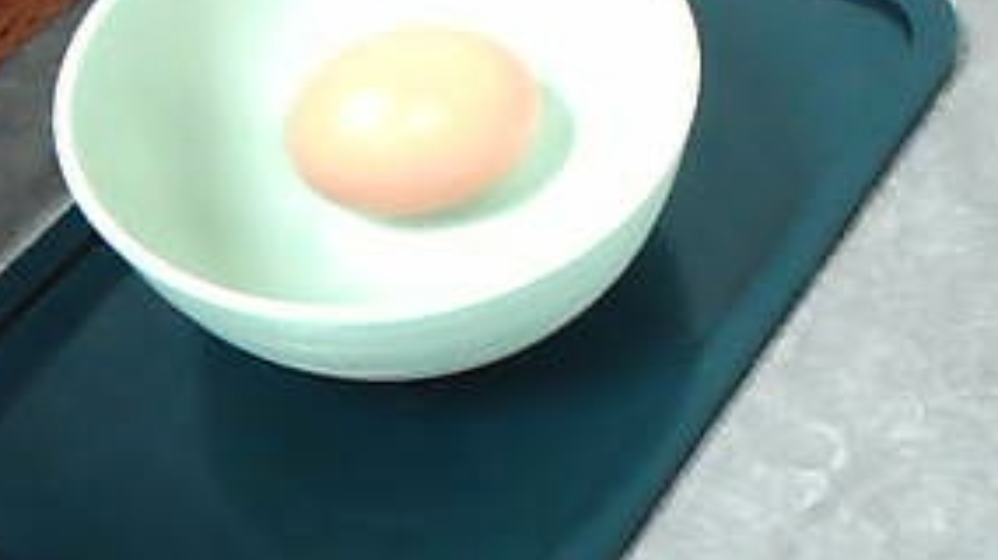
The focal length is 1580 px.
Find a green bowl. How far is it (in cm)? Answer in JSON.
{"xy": [190, 61], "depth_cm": 36.3}
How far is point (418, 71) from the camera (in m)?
0.37
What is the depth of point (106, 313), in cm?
37.6
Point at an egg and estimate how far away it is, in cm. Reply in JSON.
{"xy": [414, 117], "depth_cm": 36.7}
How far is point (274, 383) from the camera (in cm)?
36.6
